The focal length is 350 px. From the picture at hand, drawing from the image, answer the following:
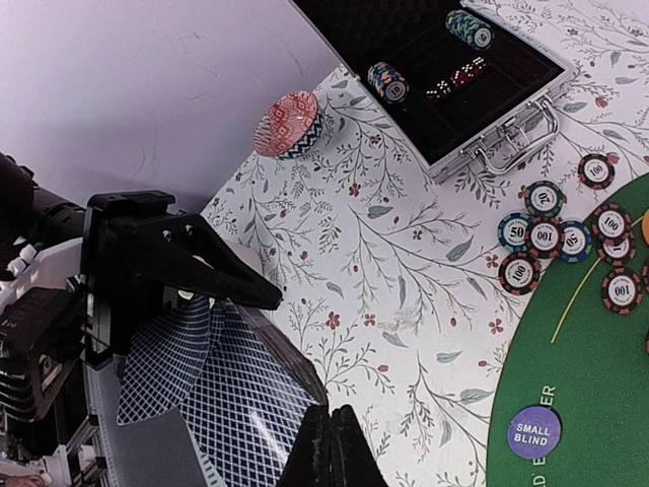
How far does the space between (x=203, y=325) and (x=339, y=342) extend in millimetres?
229

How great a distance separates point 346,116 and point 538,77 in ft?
0.906

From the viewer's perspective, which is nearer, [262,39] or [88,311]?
[88,311]

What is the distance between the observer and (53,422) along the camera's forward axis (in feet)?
7.134

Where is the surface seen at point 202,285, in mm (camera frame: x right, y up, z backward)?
(-56, -20, -148)

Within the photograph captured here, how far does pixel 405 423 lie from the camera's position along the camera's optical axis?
0.972 ft

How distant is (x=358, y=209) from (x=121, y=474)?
28.27 inches

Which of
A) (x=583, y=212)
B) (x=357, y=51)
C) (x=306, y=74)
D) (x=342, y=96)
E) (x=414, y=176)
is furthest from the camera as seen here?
(x=306, y=74)

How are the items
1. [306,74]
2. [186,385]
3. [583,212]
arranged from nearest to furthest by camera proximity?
[186,385] → [583,212] → [306,74]

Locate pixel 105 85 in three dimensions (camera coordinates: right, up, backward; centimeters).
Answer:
(-35.6, 25.2, -44.2)

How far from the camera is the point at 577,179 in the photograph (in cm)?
27.5

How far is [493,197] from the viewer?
324 mm

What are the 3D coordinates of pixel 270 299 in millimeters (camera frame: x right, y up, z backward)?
(-26, -27, -160)

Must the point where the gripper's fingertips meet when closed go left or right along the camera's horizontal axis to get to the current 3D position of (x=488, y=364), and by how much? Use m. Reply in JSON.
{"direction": "right", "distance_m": 0.144}

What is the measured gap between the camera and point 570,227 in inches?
10.38

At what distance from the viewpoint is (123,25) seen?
39.2 centimetres

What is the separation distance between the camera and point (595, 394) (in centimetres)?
20.7

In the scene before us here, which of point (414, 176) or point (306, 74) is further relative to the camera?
point (306, 74)

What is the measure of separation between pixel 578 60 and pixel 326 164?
37.0 cm

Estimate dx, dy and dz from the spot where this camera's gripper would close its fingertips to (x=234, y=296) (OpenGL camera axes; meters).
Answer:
(-0.043, 0.027, -0.058)

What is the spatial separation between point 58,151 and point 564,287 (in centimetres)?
73.9

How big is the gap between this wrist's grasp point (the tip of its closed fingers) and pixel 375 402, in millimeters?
257

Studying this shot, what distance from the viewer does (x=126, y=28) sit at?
0.397 meters

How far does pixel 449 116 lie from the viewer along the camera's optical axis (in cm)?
37.3

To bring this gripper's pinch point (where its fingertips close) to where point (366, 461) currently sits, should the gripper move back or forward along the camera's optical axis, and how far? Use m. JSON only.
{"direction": "back", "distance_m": 0.030}

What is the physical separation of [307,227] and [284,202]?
0.223ft
